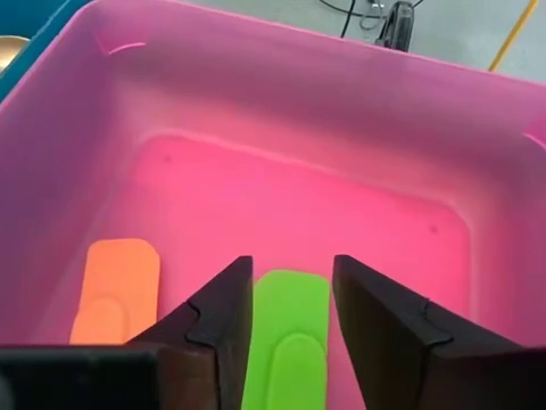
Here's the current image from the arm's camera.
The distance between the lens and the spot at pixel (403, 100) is 15.3 centimeters.
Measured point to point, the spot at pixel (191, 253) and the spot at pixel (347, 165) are 8.6 centimeters apart.
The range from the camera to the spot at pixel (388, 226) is 17.5 centimeters.
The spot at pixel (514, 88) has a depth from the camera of 13.9 centimeters.
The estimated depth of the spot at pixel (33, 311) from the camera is 13.7 centimeters.
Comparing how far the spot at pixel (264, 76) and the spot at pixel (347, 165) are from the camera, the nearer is the spot at pixel (264, 76).
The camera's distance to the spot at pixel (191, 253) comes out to 16.0 centimeters.
